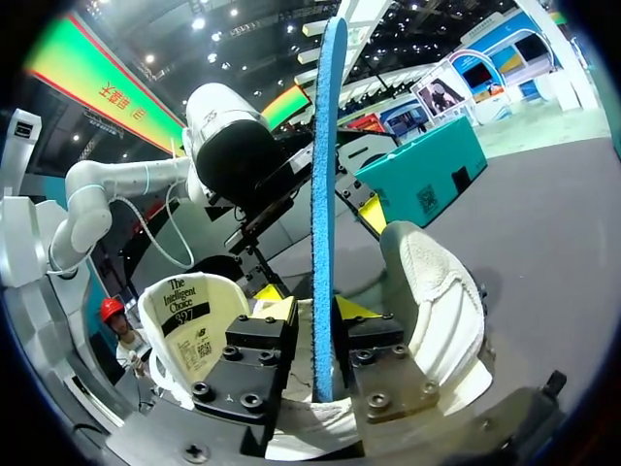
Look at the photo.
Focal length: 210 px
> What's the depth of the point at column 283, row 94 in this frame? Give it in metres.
6.00
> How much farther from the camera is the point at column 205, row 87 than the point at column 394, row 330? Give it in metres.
0.18
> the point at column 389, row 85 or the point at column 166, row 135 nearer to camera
point at column 166, row 135
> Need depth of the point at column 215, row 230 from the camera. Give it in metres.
2.42
